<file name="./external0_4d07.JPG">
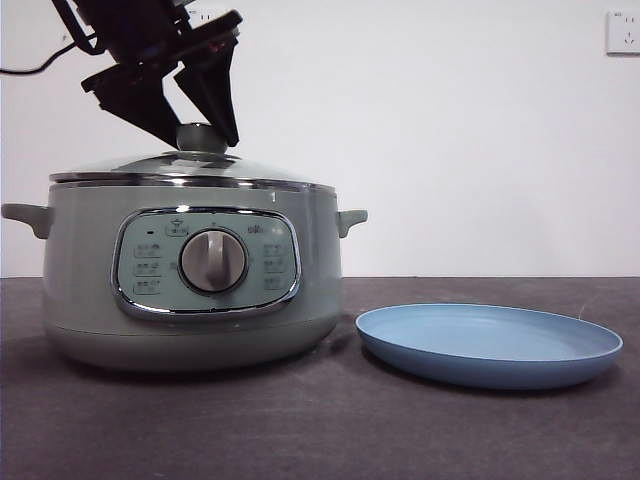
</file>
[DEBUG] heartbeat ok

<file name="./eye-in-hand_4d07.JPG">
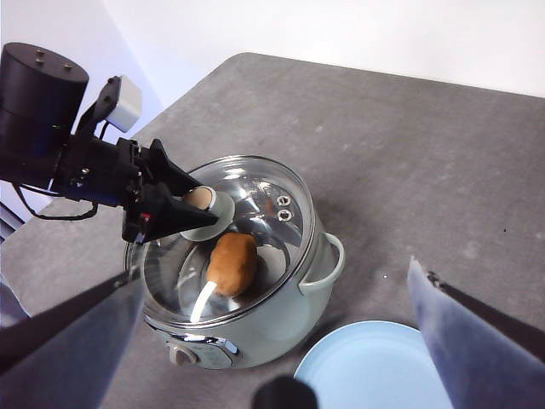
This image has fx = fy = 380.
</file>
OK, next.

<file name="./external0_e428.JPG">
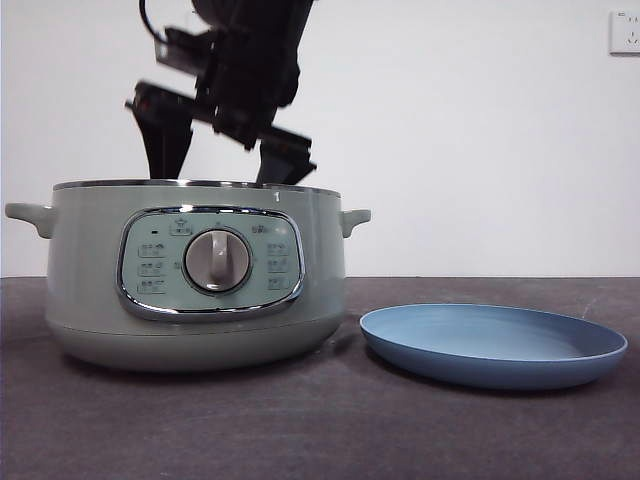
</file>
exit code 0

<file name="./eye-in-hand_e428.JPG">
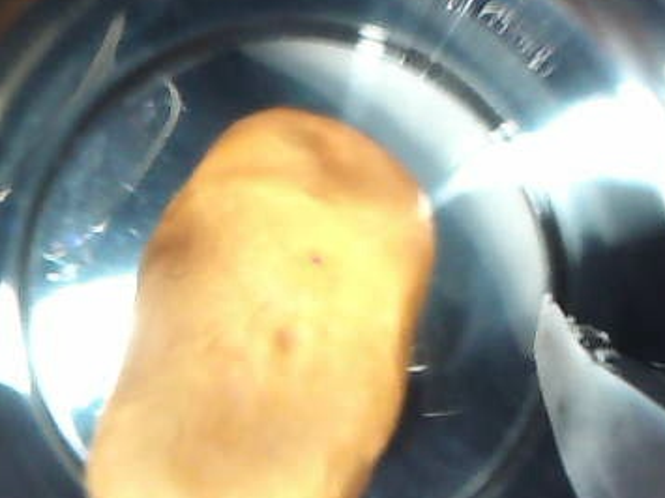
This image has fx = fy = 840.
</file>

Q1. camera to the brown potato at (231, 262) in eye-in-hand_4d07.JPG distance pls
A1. It's 47.2 centimeters away.

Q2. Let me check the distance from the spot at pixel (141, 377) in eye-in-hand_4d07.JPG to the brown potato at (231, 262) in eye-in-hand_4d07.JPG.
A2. I'd say 20.7 centimeters.

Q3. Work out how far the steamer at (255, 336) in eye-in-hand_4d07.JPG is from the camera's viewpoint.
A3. Around 41.5 centimeters.

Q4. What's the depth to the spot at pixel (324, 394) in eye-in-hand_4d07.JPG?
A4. The spot at pixel (324, 394) in eye-in-hand_4d07.JPG sits about 43.5 centimeters away.

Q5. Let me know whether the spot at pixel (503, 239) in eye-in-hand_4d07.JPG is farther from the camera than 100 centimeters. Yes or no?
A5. No.

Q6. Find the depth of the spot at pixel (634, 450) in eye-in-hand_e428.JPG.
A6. 10.4 centimeters.

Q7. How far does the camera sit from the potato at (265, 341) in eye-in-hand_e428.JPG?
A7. Somewhere near 14.9 centimeters.

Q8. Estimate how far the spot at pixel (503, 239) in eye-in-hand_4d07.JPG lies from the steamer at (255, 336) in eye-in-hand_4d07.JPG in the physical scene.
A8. About 34.4 centimeters.

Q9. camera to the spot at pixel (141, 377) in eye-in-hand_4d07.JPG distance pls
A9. 51.6 centimeters from the camera.

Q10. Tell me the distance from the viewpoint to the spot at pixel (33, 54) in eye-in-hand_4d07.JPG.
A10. Looks like 28.5 centimeters.

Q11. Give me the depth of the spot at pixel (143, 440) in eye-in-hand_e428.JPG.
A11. The depth is 15.1 centimeters.

